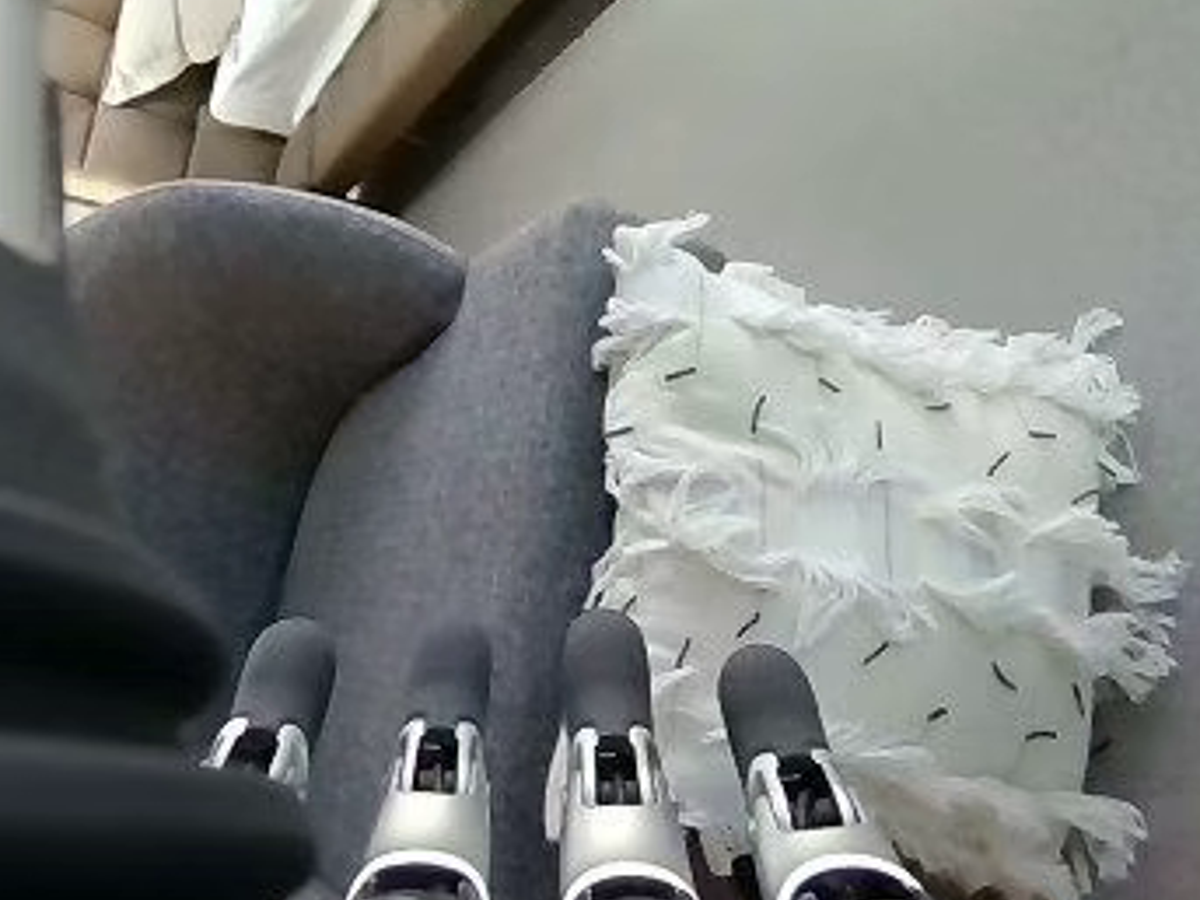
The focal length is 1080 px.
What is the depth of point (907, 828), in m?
0.695
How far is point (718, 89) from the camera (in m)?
1.410
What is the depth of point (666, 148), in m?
1.489
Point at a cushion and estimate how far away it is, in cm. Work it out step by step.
Pixel: (865, 530)
Edges: (615, 521), (1173, 652)
Size in the image = √((1173 − 615)² + (652 − 521)²) = 573 px
Real size ≈ 38.4 cm
Depth = focal length × real size / size in the image = 1080 × 38.4 / 573 = 72.4 cm
